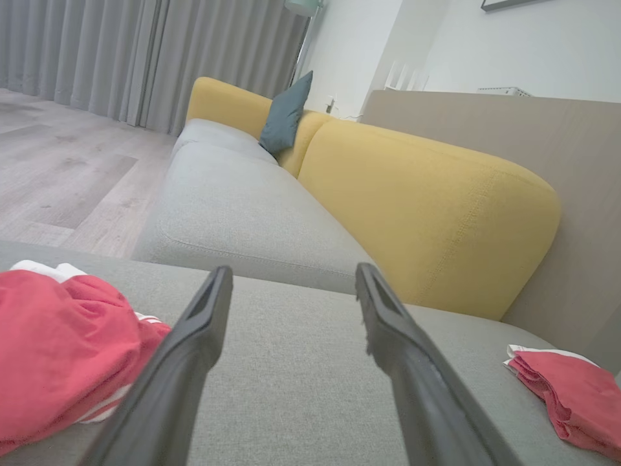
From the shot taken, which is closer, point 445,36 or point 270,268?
point 270,268

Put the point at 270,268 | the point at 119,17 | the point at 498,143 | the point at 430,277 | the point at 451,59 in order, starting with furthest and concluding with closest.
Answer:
the point at 119,17 → the point at 451,59 → the point at 498,143 → the point at 430,277 → the point at 270,268

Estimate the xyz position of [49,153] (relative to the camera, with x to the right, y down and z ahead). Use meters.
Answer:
(-1.459, -0.451, 1.663)

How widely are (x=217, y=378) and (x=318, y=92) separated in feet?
8.849

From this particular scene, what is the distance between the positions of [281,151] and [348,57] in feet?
2.925

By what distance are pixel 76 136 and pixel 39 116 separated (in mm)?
483

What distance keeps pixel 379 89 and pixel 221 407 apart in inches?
74.40

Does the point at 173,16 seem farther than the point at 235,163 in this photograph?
Yes

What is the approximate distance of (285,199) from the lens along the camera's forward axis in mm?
963

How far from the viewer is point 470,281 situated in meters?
0.743

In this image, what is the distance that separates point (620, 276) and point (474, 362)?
49.8 cm

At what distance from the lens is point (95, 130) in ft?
8.038

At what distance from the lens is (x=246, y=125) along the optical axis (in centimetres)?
270.1

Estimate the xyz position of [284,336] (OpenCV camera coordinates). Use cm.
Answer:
(-2.9, 11.7, 35.2)

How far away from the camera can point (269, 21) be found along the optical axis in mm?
3263

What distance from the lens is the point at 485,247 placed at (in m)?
0.712

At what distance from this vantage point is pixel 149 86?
3.147m

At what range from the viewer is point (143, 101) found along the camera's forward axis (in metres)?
3.170

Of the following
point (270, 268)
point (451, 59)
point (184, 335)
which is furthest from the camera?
point (451, 59)

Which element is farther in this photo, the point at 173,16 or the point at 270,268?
the point at 173,16

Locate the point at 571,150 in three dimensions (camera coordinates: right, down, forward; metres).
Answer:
(0.666, -0.211, 0.829)

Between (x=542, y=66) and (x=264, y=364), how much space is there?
1504 mm

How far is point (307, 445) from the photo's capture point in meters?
0.236
